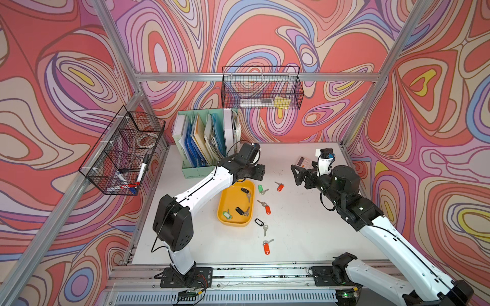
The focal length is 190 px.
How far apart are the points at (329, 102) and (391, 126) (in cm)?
32.1
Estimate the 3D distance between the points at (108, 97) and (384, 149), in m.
1.255
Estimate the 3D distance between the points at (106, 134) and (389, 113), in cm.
122.6
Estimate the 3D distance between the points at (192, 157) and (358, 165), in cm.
96.9
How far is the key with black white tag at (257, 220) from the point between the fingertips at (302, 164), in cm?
36.7
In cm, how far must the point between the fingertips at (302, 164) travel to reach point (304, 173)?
10.1
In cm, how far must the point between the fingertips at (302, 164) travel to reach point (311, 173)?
10.7
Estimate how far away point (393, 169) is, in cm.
84.5
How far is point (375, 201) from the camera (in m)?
0.978
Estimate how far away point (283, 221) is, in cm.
90.1
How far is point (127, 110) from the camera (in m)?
0.821
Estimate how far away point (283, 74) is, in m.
0.905
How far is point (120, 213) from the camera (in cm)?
83.4
